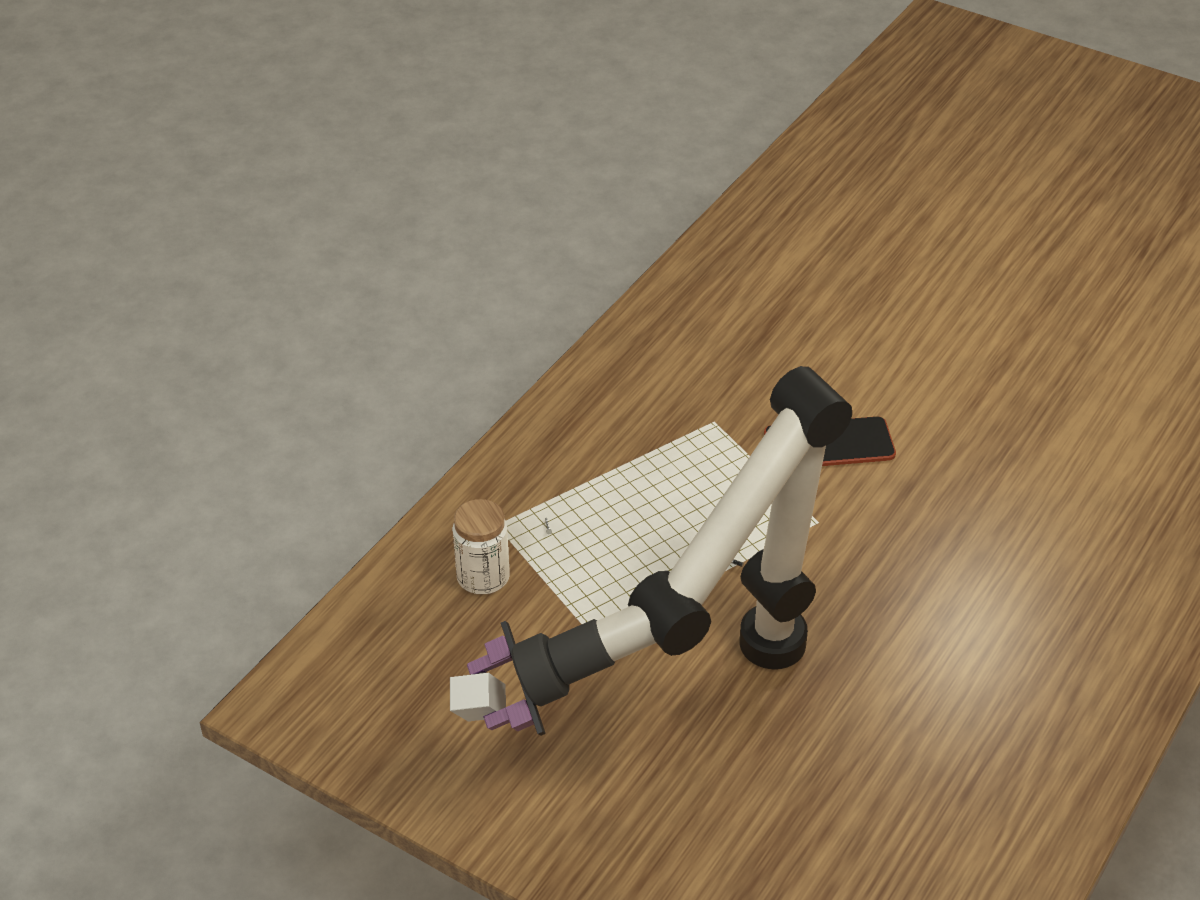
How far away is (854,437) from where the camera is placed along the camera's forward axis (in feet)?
7.952

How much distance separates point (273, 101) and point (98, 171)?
0.412 meters

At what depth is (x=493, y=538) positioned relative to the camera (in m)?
2.185

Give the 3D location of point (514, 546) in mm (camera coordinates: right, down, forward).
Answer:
(-103, 117, 2302)

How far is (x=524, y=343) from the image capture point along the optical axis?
137.90 inches

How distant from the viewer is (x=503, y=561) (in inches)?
87.44

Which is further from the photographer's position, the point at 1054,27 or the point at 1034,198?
the point at 1054,27

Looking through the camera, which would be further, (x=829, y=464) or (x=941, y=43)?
(x=941, y=43)

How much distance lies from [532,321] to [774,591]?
5.088ft

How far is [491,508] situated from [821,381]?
461 mm

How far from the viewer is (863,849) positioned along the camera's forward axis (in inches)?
78.36

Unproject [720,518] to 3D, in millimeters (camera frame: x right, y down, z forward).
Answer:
(120, 68, 1900)

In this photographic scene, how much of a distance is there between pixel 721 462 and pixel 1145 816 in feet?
2.909

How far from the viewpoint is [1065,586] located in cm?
225.2

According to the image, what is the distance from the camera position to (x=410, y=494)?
10.581 ft

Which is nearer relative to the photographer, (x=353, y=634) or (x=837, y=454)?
(x=353, y=634)

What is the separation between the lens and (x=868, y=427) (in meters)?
2.437
